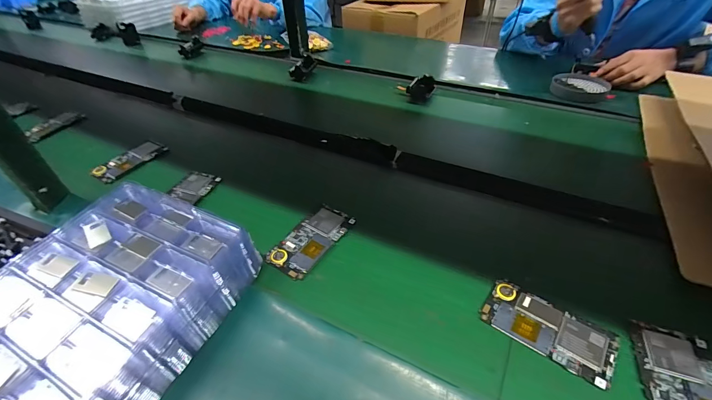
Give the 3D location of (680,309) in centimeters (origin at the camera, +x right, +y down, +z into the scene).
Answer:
(44.5, 15.0, 45.8)

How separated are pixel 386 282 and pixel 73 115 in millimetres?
829

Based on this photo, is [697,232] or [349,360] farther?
[697,232]

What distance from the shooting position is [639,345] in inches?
13.29

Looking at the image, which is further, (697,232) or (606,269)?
(606,269)

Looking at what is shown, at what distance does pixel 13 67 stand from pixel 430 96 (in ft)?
3.66

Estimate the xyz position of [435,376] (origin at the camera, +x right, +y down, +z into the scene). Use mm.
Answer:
(76, 167, 316)

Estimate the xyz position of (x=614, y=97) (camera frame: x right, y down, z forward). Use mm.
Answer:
(572, -228, 739)

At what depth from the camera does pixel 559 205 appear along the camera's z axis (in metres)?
0.59

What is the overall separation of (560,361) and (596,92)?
2.054ft

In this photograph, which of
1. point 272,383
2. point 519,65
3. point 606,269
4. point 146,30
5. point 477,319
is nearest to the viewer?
point 272,383

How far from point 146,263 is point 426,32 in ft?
3.92

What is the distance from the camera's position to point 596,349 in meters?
0.33

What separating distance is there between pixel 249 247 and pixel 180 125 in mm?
575

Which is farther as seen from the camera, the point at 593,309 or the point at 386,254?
the point at 593,309

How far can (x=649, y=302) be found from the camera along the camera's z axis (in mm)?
490

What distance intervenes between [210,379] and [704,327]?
0.61m

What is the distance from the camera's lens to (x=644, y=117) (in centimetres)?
64.5

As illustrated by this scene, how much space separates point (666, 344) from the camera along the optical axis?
1.093 ft

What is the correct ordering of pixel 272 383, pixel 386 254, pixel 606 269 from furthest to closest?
pixel 606 269, pixel 386 254, pixel 272 383

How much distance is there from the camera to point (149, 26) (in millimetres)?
1212

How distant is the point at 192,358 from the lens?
344 millimetres

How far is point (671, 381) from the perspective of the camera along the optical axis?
0.31m
